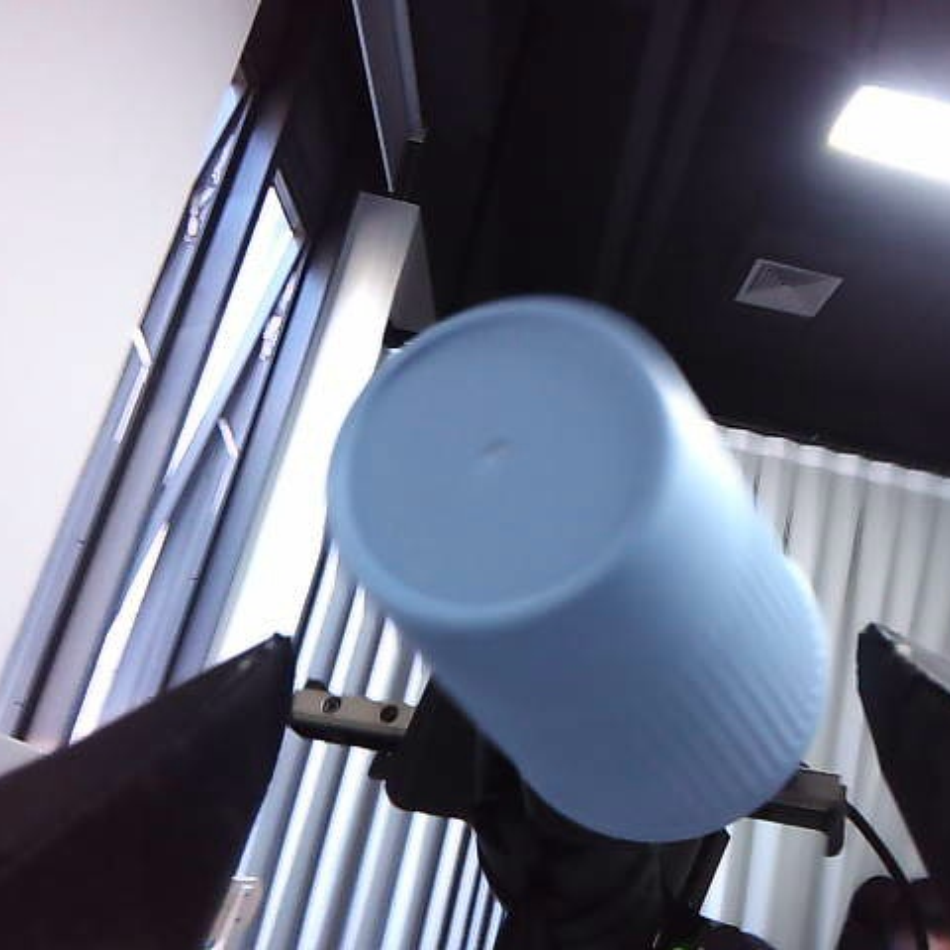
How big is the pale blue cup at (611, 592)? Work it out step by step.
Physical size ≈ 9.2 cm
Opposite edges: (411, 342), (773, 793)
Size in pixels = √((773 - 411)² + (793 - 342)²) = 578 px
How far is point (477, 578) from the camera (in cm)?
11.9
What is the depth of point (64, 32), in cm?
114.0
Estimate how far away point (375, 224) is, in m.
3.491
